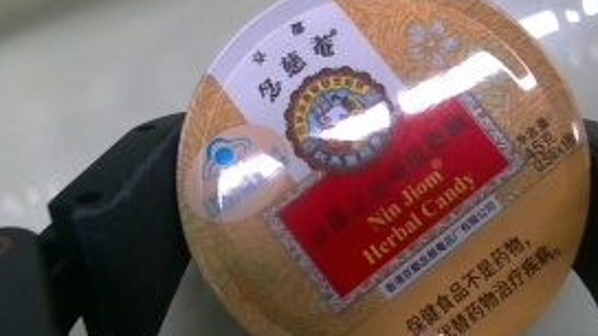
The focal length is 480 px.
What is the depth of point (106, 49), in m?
0.101
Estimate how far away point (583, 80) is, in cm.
10.2
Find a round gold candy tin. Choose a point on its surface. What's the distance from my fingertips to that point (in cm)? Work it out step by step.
Where the fingertips would meet: pixel (362, 168), depth ~ 10.8 cm
Round gold candy tin: pixel (383, 159), depth ~ 7.1 cm
Ahead = object depth - fingertip depth = 7.1 - 10.8 = -3.7 cm
Right of the fingertips ~ 0.2 cm
Down from the fingertips ~ 0.0 cm
Total distance = sqrt(ahead**2 + right**2 + down**2) = sqrt((-3.7)**2 + 0.2**2 + 0.0**2) = 3.7 cm
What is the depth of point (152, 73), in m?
0.101
